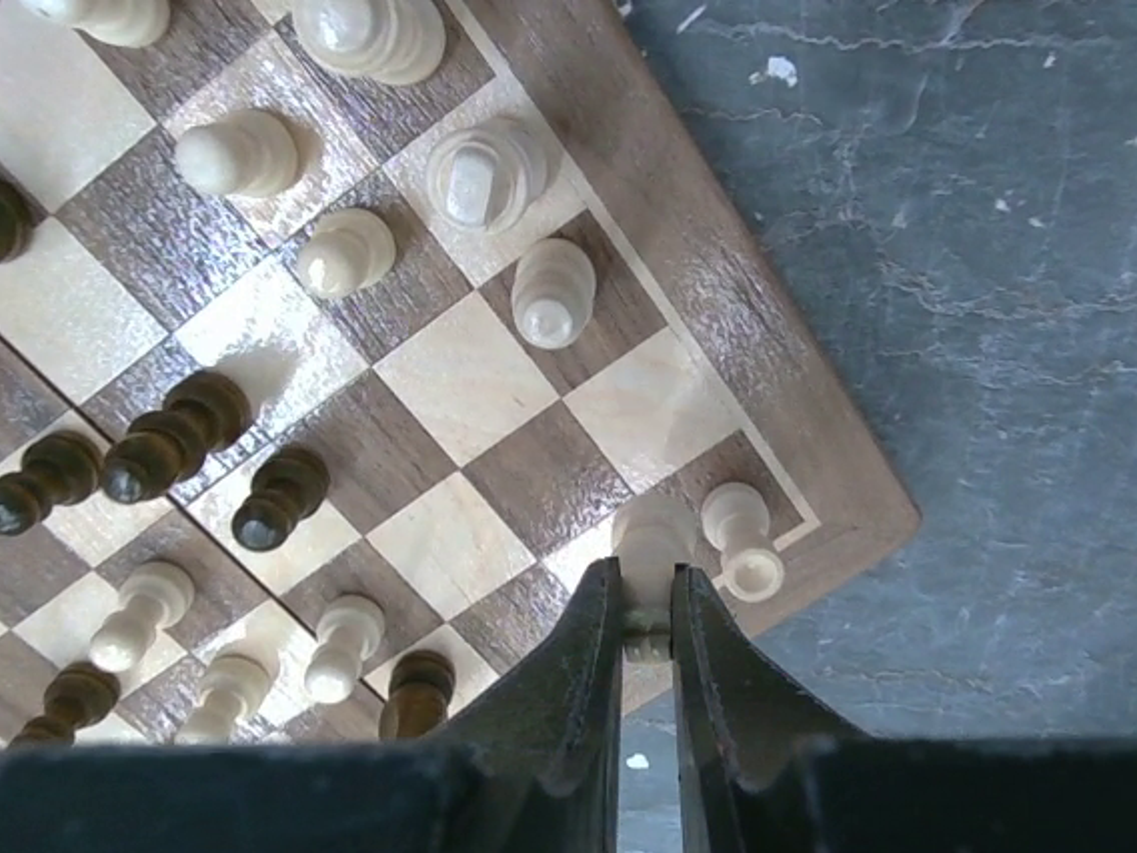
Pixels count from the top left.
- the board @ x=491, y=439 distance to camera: 20 centimetres
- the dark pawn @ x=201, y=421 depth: 18 centimetres
